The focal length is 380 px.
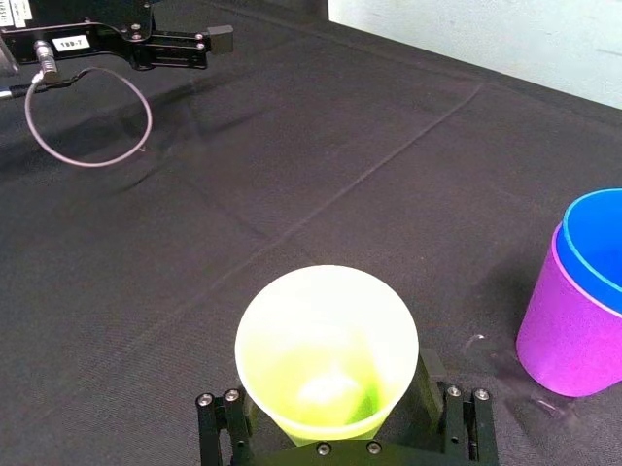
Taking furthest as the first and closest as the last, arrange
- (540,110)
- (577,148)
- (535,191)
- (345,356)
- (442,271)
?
(540,110) > (577,148) > (535,191) > (442,271) > (345,356)

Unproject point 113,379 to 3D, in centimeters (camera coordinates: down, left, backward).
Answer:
(7.9, 11.4, -21.5)

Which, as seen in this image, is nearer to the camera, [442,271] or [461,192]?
[442,271]

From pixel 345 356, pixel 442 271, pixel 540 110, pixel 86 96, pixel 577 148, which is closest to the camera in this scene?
pixel 345 356

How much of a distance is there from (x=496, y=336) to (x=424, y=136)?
0.21 metres

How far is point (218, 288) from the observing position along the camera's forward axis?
0.25 metres

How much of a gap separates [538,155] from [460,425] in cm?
27.6

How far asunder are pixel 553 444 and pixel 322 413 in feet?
0.36

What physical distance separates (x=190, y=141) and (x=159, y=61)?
100mm

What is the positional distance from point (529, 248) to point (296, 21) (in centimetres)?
49.8

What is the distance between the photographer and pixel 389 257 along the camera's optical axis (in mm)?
263

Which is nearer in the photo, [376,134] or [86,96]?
[376,134]

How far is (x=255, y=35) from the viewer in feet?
1.82

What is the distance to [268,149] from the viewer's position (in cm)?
35.7

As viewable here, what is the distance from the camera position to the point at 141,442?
0.19 meters

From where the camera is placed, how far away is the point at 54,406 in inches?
8.10

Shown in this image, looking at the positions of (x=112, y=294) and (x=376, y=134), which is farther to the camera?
(x=376, y=134)

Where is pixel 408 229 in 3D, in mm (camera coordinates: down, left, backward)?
(-7, -69, -280)

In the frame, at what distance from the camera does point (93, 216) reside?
30.8cm

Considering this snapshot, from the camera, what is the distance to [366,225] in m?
0.28

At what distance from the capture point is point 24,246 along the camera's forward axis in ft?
0.95

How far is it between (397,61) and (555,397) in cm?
40.7

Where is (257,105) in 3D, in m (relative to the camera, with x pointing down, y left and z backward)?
(-0.146, 0.063, -0.415)
